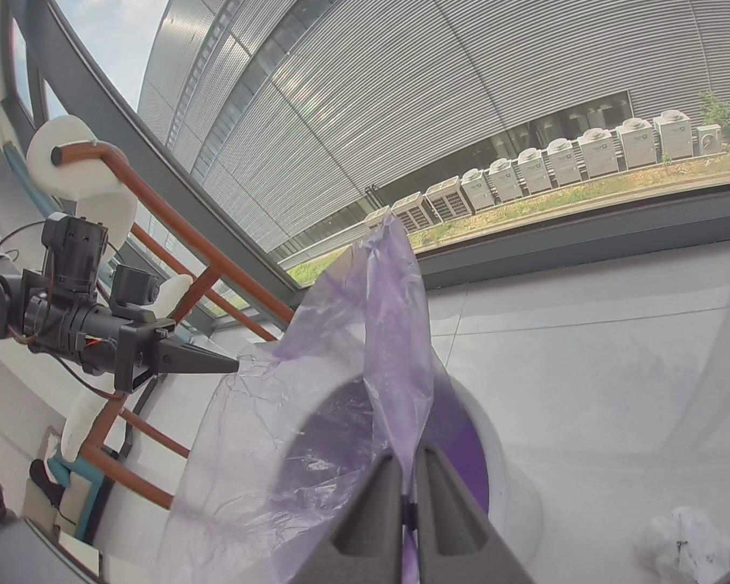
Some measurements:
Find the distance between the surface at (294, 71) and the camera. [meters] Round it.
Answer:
Roughly 0.49m from the viewpoint.
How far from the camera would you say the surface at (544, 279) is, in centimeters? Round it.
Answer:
Roughly 45cm.
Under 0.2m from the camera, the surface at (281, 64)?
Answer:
no
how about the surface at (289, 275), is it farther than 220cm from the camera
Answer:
no
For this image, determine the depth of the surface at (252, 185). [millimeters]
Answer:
Close to 815mm.
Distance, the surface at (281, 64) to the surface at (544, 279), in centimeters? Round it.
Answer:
Somewhere around 68cm.
